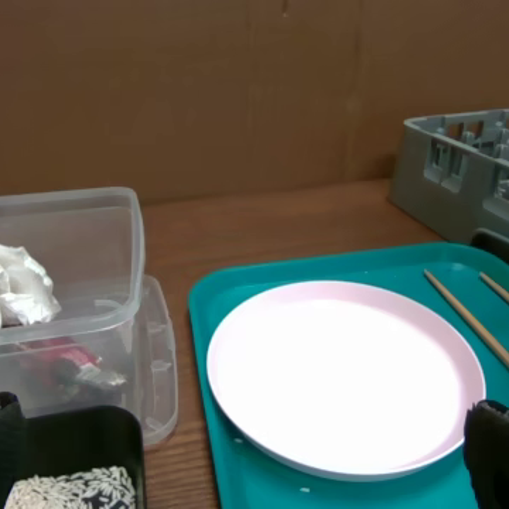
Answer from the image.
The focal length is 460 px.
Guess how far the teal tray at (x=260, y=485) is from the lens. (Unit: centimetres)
26.0cm
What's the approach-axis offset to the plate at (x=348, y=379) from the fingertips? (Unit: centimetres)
18.3cm
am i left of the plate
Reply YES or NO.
YES
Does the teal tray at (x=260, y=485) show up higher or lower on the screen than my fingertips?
lower
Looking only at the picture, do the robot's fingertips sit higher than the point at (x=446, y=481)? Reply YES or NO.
YES
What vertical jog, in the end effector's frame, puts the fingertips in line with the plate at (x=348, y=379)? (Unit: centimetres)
down by 14.9cm
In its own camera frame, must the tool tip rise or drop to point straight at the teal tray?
down
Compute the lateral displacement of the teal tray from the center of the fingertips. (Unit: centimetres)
right by 0.8cm
